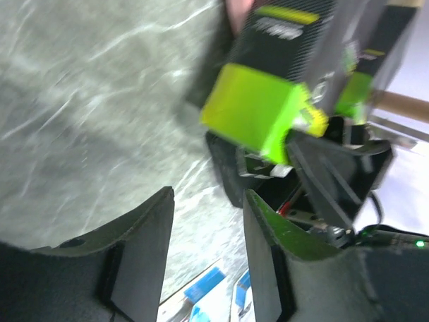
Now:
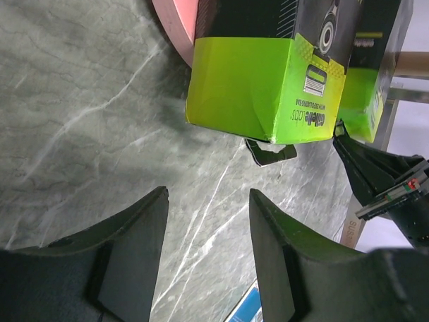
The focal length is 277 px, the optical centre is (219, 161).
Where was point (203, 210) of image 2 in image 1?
[201, 165]
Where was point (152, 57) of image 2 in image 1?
[207, 9]
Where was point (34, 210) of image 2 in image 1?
[88, 89]
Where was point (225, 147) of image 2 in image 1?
hidden
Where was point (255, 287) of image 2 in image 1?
[217, 266]
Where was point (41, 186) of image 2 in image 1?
[100, 71]
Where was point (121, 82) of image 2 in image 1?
[181, 17]
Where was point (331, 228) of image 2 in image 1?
hidden
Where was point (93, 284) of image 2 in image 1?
on the gripper
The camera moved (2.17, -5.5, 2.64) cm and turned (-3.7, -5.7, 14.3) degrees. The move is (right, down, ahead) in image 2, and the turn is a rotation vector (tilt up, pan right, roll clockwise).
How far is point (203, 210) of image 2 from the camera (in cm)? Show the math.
In image 1: (201, 165)
Lens distortion: small
Without the rotation = (201, 165) rotated by (3.7, 5.7, -14.3) degrees = (228, 148)
Parallax in y = 148 - 210 = -62 px
Pixels from centre = 148 - 161 = -13 px
Depth = (focal length · move down - pixels from centre · move ahead) / parallax = (277 · (-5.5) - (-13) · 2.64) / (-62) = (-1523.5 - (-34.32)) / (-62) = -1489.18 / (-62) = 24.0 cm
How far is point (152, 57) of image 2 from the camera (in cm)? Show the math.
In image 1: (207, 9)
Lens distortion: small
Without the rotation = (207, 9) rotated by (3.7, 5.7, -14.3) degrees = (194, -9)
Parallax in y = -9 - 57 = -66 px
Pixels from centre = -9 - 161 = -170 px
Depth = (focal length · move down - pixels from centre · move ahead) / parallax = (277 · (-5.5) - (-170) · 2.64) / (-66) = (-1523.5 - (-448.8)) / (-66) = -1074.7 / (-66) = 16.3 cm
